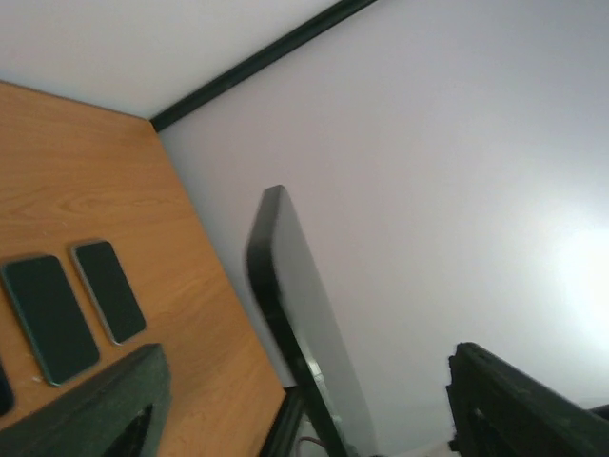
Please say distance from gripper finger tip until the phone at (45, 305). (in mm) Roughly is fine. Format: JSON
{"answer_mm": 441}
